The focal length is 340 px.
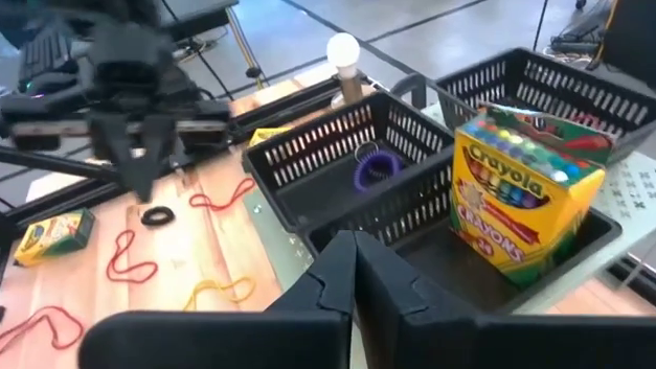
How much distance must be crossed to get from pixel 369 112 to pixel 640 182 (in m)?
0.232

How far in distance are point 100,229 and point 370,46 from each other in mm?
2765

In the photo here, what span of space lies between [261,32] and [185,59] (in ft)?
2.763

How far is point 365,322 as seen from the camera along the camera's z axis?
8.7 cm

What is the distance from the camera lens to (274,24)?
376.7 centimetres

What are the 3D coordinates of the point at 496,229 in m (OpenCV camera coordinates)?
(0.107, 0.029, 0.216)

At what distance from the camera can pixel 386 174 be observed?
0.319 meters

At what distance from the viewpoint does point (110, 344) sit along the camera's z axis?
36 millimetres

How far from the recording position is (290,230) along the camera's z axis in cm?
23.4

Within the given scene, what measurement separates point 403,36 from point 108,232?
2.943 m

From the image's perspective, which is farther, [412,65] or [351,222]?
[412,65]

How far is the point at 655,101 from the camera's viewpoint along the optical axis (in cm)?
25.5

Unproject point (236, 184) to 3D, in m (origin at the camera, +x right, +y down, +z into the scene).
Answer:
(-0.160, 0.000, 0.594)

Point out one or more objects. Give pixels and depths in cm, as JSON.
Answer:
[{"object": "crayon box", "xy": [519, 200], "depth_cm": 18.8}]

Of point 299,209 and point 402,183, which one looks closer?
point 402,183

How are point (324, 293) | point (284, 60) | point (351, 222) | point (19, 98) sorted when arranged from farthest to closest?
point (284, 60) > point (19, 98) > point (351, 222) > point (324, 293)

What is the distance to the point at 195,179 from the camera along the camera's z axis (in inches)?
24.65

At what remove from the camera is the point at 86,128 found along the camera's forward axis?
295 mm
